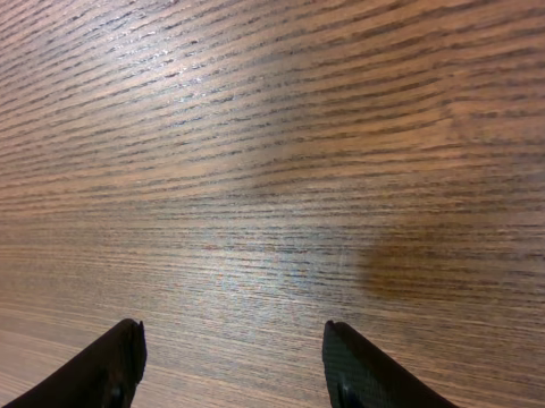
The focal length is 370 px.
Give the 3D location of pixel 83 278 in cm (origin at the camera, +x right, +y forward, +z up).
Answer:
(-8.4, 15.5, -3.3)

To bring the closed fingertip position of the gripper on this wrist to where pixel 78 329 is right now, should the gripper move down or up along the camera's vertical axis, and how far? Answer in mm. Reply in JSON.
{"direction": "down", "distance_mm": 29}

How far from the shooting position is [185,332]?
0.14m

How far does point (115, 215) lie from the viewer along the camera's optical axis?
13.1 centimetres

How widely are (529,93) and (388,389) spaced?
60 mm

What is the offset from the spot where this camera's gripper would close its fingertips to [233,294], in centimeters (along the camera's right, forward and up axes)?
(-0.3, 3.0, 0.4)

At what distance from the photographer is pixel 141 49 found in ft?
0.32

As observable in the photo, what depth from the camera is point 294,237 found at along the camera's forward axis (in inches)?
4.18

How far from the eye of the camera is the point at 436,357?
0.347ft

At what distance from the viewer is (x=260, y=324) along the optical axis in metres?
0.13

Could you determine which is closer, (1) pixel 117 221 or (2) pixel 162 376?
(1) pixel 117 221

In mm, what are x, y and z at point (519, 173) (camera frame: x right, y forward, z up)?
(50, 80, 6)

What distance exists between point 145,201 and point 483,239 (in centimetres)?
9.7

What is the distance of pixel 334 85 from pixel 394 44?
0.047ft

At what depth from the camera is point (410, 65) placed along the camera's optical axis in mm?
78

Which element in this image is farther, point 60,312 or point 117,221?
point 60,312

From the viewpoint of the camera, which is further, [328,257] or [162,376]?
[162,376]

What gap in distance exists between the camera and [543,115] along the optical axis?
74 mm

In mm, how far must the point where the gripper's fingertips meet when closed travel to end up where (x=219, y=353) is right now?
53

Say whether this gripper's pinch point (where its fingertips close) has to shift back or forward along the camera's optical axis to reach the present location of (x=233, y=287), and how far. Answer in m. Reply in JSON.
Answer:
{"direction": "forward", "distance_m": 0.029}

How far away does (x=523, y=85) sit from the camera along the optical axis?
0.241 ft

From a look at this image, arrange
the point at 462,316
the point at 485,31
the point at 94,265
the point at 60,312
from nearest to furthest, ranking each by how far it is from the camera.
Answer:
the point at 485,31 < the point at 462,316 < the point at 94,265 < the point at 60,312

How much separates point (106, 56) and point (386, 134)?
3.19 inches

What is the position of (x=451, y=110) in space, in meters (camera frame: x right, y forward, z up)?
(0.036, 0.079, 0.019)

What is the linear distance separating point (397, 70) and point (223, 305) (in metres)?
0.09

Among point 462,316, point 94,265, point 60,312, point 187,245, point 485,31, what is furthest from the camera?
point 60,312

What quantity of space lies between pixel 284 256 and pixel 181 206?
0.04 metres
